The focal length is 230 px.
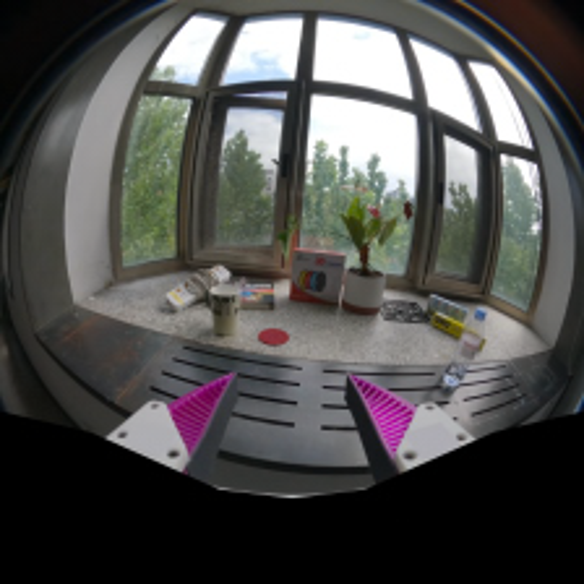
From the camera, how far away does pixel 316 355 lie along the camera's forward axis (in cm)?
58.6

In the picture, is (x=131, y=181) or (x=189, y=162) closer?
(x=131, y=181)

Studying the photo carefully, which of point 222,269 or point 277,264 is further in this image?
point 277,264

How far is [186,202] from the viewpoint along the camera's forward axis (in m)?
1.093

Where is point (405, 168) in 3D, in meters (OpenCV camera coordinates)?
(0.625, -0.681, 1.010)

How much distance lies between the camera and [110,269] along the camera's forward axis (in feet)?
2.948

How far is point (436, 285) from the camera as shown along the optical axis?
1.110m

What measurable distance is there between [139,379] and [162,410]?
0.453 meters

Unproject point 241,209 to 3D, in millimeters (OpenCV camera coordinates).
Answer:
(-274, -437, 1151)

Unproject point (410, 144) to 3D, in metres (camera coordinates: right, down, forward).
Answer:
(0.669, -0.829, 0.954)

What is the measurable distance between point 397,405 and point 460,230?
1417 millimetres

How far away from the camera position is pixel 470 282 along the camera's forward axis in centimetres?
111.7

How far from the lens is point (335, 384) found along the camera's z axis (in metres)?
0.482

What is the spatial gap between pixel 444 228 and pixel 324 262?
0.816 metres

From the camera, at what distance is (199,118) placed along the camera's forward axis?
925mm

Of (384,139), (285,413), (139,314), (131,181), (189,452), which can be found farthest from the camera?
(384,139)

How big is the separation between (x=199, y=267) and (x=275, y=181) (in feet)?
2.125

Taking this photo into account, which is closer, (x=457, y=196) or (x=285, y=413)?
(x=285, y=413)

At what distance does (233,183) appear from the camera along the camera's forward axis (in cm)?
110.3

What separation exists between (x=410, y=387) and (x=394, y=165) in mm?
1104

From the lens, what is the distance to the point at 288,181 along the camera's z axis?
3.317ft

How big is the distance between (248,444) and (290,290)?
683 mm

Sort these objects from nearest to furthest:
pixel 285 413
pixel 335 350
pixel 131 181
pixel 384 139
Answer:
1. pixel 285 413
2. pixel 335 350
3. pixel 131 181
4. pixel 384 139
